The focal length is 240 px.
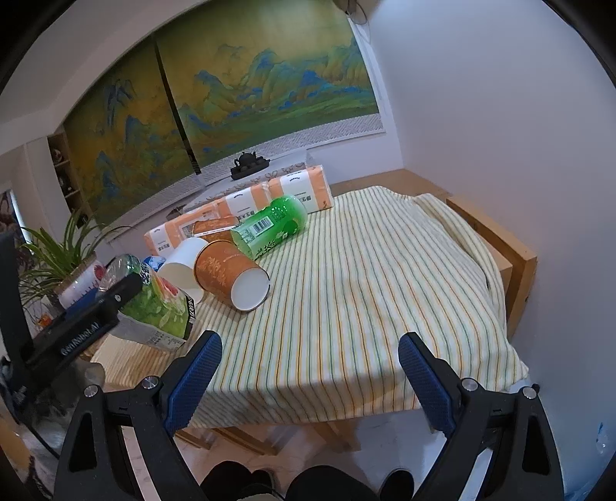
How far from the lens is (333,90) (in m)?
1.37

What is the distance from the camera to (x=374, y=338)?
18.7cm

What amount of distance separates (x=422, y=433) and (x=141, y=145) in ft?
8.58

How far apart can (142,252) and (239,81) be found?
6.147ft

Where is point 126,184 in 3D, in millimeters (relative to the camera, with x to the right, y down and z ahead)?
(-1719, -779, 1648)

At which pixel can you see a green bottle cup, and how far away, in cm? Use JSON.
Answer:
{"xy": [269, 226], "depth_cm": 35.9}

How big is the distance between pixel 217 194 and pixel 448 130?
48.10 inches

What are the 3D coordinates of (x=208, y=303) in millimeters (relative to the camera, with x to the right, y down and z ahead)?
(-138, 51, 306)

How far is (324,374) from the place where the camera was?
0.567ft

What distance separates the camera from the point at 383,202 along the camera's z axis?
0.41 meters

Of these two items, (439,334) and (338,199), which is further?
(338,199)

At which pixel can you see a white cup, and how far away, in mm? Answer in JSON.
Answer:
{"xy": [184, 262], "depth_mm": 285}

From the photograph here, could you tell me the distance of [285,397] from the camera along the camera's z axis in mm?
184

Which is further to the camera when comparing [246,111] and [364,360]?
[246,111]

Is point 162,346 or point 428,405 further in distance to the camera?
point 162,346

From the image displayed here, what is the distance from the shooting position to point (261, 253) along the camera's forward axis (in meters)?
0.36

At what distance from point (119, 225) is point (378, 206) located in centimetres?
256.2

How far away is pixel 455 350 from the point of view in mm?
148

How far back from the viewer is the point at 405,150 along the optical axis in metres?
1.52

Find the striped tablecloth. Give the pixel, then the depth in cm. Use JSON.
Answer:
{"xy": [366, 289], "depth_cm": 23.6}

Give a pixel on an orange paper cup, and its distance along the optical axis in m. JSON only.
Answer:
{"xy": [230, 273], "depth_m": 0.244}
